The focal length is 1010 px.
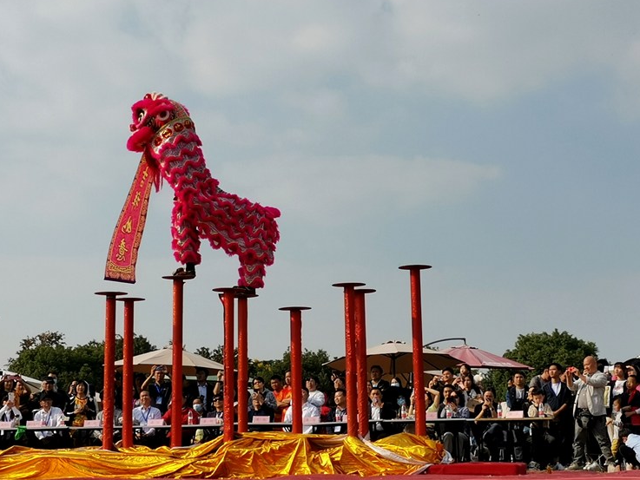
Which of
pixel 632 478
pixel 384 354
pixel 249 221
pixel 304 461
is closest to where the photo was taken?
pixel 632 478

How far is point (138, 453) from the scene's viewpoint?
9478mm

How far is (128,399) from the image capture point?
32.8ft

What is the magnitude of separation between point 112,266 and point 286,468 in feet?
8.80

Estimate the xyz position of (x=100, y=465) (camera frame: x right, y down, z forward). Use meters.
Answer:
(-2.00, 2.06, 9.14)

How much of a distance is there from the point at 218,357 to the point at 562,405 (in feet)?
87.9

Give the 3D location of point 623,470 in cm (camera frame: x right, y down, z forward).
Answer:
(314, 239, 1035)

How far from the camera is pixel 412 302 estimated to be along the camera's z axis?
964 centimetres

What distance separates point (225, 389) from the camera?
9.94 meters

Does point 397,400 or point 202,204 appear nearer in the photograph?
point 202,204

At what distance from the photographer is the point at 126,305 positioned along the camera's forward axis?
10.1 m

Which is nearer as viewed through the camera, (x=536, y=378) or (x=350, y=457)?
(x=350, y=457)

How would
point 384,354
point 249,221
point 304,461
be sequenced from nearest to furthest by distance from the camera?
point 304,461 < point 249,221 < point 384,354

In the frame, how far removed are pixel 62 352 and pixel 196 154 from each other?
3480 centimetres

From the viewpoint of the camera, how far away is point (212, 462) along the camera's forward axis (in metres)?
9.09

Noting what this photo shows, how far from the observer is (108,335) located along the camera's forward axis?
971 centimetres

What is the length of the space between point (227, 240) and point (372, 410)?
2997mm

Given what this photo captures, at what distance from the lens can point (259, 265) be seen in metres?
10.8

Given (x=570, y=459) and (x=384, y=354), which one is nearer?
(x=570, y=459)

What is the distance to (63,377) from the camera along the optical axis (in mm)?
43247

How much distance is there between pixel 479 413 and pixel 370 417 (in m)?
1.39

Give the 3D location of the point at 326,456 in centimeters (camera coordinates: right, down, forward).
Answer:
(6, 199, 919)

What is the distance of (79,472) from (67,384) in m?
32.6
